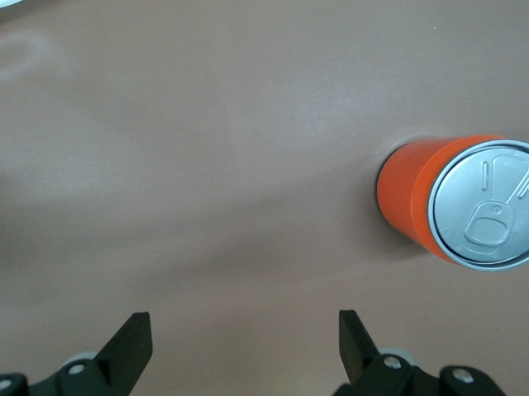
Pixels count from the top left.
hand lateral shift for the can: 249 millimeters to the right
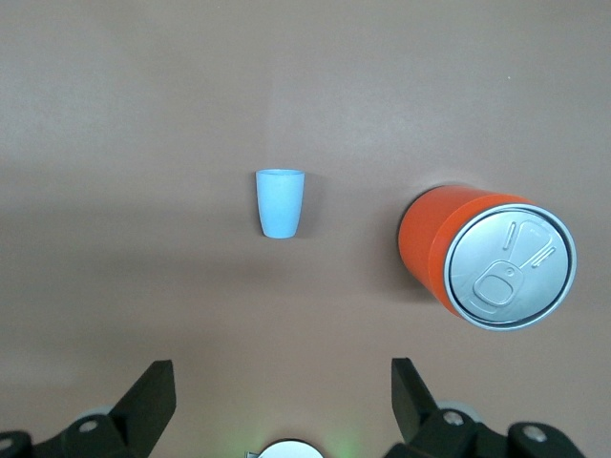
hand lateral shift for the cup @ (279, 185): 30 millimeters to the left
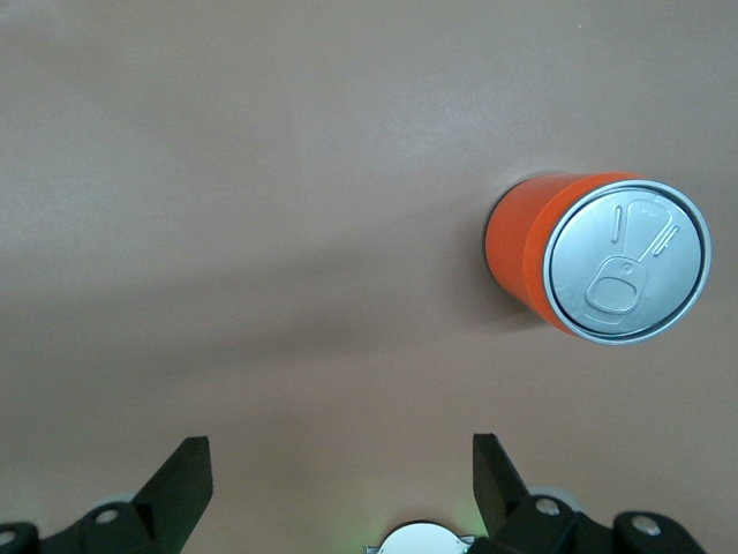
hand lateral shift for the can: 246 millimeters to the right
